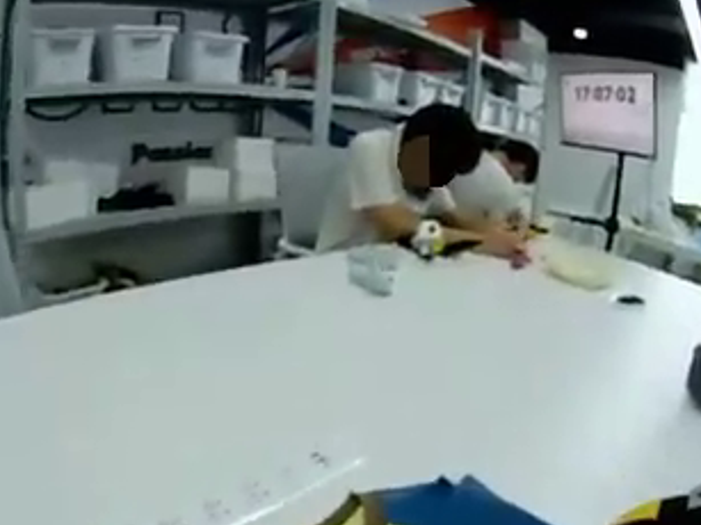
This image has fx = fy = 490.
From where the picture was taken, the counter at (14, 450) is about 0.38 m away.
The photo places point (519, 39) at a depth of 4.38 m.
The estimated depth of the collar at (348, 523) from the camera is 0.36 m.
Along the camera's viewing axis, point (151, 217) is 1.92 m out.
From the camera, point (115, 243) is more distant than point (622, 149) by 0.50 m.
distance from the counter at (14, 450) to the collar at (348, 523) is roughly 0.35 m
